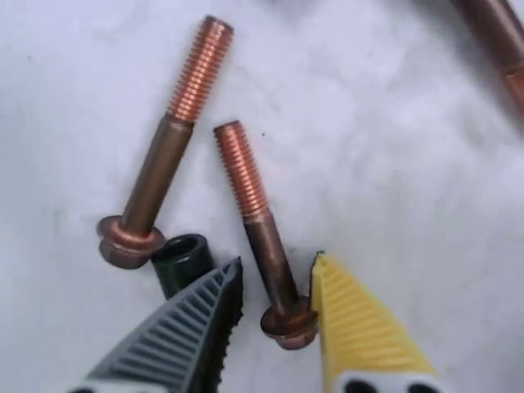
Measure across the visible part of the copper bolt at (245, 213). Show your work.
Real size ≈ 7.8 cm
Opposite edges: (213, 130), (299, 347)
Size in the image = √((299 − 213)² + (347 − 130)²) = 233 px
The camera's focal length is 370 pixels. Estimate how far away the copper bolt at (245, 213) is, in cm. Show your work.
Depth = focal length × real size ÷ size in the image = 370 × 7.8 ÷ 233 = 12.4 cm
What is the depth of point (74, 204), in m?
0.131
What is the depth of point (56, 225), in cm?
13.5
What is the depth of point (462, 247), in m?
0.132
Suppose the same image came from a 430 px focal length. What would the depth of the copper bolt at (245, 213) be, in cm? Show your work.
Depth = focal length × real size ÷ size in the image = 430 × 7.8 ÷ 233 = 14.4 cm
